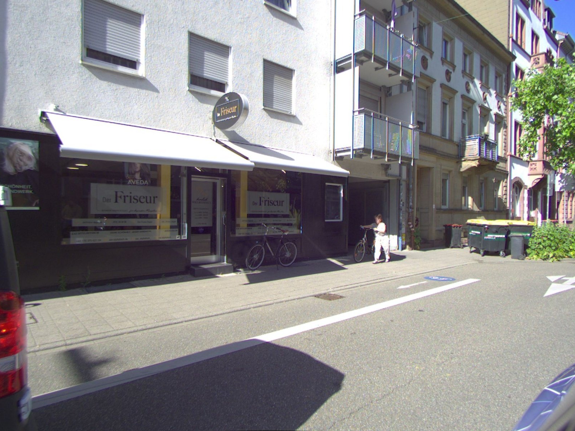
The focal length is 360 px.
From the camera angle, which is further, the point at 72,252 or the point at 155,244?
the point at 155,244

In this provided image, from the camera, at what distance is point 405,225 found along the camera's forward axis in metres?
14.8

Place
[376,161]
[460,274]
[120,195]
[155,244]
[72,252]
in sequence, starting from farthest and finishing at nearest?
[376,161] → [460,274] → [155,244] → [120,195] → [72,252]

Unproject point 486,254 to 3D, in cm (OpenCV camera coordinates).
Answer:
(752, 143, 1397)

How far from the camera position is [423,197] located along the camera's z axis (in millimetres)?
16692

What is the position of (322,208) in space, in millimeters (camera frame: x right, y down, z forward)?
(1077, -214, 11285)

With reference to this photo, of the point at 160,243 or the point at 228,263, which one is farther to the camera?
the point at 228,263

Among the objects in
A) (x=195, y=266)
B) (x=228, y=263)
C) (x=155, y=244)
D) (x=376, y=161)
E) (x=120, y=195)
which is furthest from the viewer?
(x=376, y=161)

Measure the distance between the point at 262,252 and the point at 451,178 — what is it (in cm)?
1228

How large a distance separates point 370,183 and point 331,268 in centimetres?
691

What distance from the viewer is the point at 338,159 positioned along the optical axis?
1185 centimetres

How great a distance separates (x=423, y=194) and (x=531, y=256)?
15.5 ft

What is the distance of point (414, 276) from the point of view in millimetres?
9375

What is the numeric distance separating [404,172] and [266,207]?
23.8 ft

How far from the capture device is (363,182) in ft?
52.0

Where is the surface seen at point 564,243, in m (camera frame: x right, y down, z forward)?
(10.08, 0.98, 13.57)

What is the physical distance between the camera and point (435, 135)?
16328 millimetres

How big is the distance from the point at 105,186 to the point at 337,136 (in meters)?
7.07

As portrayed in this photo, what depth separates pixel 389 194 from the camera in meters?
14.7

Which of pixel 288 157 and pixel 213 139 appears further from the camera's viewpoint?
pixel 288 157

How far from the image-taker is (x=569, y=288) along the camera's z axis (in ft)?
25.4

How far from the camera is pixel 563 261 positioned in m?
12.7

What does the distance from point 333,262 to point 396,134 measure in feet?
15.1
